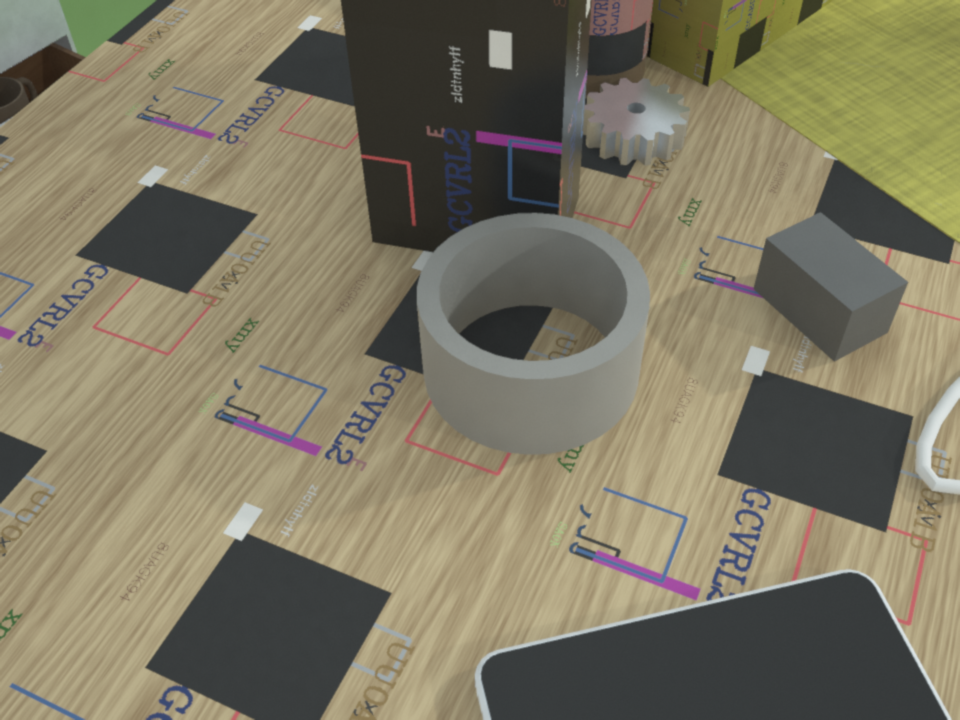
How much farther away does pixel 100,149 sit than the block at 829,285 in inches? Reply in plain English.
The gap is 4.9 inches.

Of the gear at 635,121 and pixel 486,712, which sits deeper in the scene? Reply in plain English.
Farther: the gear at 635,121

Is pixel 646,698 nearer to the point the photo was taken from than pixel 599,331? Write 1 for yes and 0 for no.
1

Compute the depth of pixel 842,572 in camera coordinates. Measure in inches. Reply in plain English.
That's 15.0 inches.

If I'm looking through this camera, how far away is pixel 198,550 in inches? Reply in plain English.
That's 15.8 inches.

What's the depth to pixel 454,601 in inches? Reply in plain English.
About 15.1 inches from the camera.

